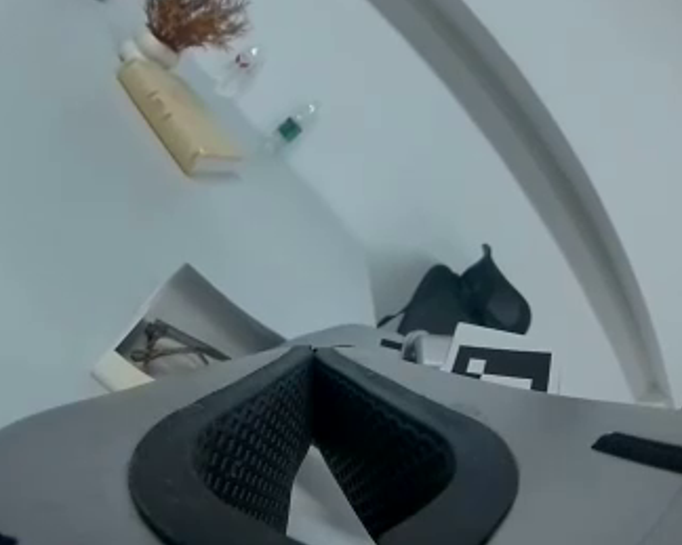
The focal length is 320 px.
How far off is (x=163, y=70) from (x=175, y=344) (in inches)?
19.49

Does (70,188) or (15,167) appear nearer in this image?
(15,167)

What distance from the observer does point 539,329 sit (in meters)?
1.243

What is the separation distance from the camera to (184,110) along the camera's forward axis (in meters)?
0.408

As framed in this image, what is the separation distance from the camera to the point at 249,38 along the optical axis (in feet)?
2.675

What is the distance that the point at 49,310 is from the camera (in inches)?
6.17

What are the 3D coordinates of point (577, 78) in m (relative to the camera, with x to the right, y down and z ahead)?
(0.746, -0.536, 0.743)

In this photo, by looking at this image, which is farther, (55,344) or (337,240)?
(337,240)

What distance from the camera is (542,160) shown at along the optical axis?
3.242 feet

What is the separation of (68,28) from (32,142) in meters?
0.332

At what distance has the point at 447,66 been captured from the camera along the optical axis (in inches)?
34.13

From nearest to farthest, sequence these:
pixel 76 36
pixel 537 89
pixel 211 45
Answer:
1. pixel 76 36
2. pixel 211 45
3. pixel 537 89

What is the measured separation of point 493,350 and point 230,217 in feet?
1.266

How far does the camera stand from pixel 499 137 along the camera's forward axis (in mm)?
959

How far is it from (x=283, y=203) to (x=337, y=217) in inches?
14.94

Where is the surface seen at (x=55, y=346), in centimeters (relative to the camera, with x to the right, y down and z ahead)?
(-16.6, 5.4, 15.1)

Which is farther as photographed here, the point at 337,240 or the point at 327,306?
the point at 337,240

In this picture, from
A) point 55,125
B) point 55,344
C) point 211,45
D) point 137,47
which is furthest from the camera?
point 211,45

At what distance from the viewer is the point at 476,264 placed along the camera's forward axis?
2.897ft

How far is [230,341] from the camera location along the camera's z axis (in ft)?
0.854

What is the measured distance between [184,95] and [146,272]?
14.60 inches

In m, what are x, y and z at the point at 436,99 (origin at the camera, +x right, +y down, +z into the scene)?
(0.323, -0.539, 0.909)

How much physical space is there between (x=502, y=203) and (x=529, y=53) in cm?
49.6
